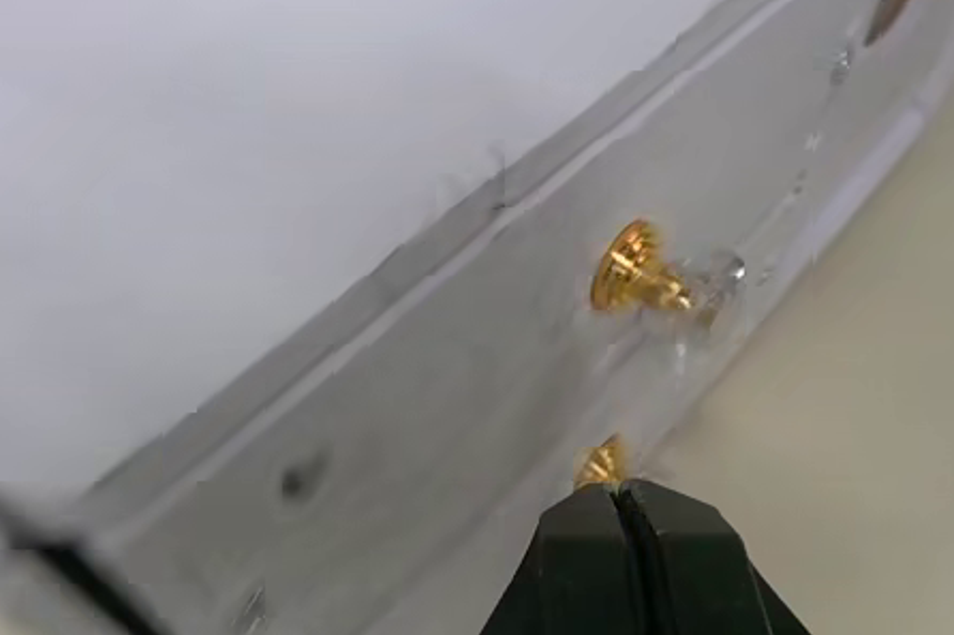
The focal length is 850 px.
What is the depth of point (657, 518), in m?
0.08
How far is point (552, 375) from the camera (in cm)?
11.1
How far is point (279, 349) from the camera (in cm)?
7.5
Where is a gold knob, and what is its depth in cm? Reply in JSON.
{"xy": [636, 276], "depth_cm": 10.7}
